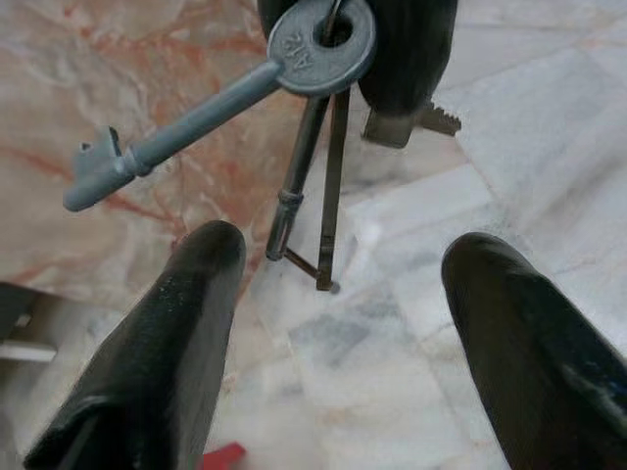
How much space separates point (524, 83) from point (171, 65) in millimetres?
768

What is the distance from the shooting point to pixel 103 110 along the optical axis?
18.23 inches

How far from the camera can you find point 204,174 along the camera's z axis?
59.3 cm

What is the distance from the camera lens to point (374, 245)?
90.6 cm

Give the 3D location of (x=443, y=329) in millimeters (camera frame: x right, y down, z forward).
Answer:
(245, 187, 775)

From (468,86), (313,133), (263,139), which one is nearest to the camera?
(313,133)

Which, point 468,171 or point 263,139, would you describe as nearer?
point 263,139

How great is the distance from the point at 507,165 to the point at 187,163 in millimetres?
648

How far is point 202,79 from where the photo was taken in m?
0.547

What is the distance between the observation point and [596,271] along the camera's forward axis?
0.694 m

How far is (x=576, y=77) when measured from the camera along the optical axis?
84.8cm

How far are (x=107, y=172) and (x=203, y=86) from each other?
520mm

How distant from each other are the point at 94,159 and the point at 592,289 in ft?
2.647

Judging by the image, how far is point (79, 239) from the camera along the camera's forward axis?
1.594ft

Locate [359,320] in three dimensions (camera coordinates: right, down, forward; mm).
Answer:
(90, 187, 857)

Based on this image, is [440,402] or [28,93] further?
[440,402]

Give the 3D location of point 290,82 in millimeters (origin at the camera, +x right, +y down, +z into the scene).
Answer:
(-5, -29, 77)

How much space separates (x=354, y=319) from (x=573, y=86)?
0.682 meters

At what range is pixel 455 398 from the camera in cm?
72.0

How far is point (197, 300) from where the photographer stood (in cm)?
6.9

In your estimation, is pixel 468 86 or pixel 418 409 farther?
pixel 468 86

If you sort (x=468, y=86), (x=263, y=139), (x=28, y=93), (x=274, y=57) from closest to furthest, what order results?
1. (x=274, y=57)
2. (x=28, y=93)
3. (x=263, y=139)
4. (x=468, y=86)
